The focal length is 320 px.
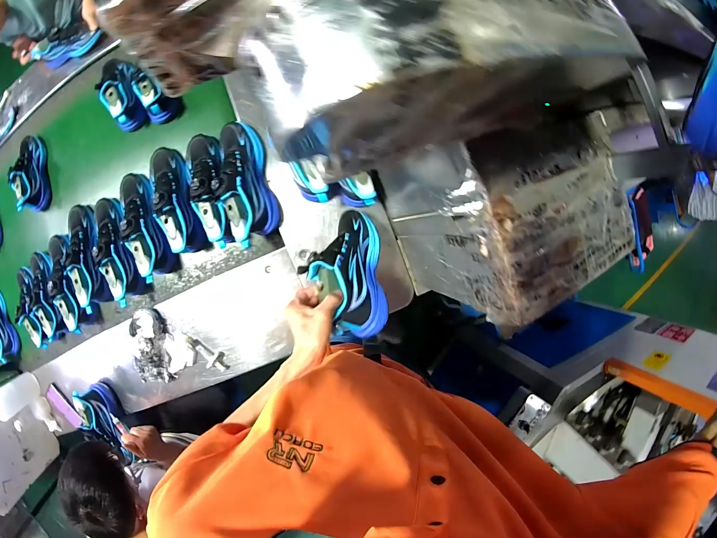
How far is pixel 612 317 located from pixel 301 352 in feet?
4.63

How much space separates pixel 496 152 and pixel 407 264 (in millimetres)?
458

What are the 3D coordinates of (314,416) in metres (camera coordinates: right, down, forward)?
(-0.039, 0.134, 0.269)

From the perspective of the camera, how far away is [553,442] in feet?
2.92

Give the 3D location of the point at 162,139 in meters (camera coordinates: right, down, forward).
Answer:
(-0.509, -0.340, 0.677)

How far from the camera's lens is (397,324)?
64.01 inches

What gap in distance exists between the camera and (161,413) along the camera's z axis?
2.602 ft

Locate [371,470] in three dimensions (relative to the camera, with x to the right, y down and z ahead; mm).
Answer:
(11, 157, 217)

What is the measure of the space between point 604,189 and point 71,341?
1323 millimetres

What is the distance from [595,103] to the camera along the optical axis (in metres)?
0.36

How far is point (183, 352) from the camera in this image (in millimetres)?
684

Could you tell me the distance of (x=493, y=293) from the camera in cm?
40.3

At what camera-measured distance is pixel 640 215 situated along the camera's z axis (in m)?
1.22

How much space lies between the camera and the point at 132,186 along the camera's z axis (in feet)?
2.03

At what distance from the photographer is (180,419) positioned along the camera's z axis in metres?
0.82
